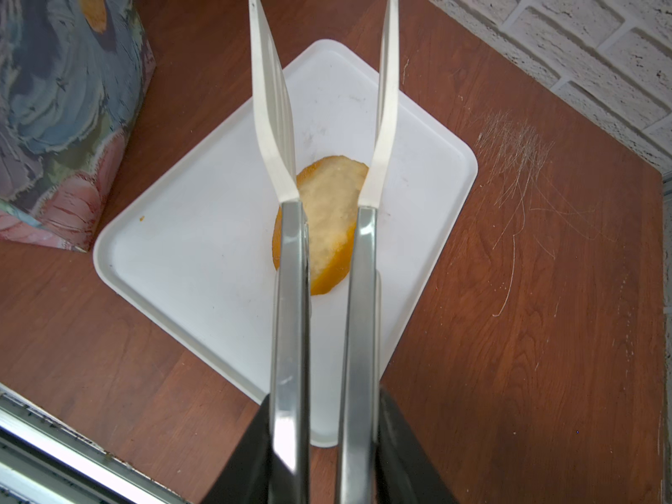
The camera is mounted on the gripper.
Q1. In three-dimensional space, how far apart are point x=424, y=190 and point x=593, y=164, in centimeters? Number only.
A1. 35.2

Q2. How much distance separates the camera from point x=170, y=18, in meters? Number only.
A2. 0.323

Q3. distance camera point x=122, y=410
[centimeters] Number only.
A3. 21.2

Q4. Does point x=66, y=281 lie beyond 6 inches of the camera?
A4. Yes.

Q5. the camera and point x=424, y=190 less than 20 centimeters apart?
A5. No.

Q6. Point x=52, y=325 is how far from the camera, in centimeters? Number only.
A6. 21.3

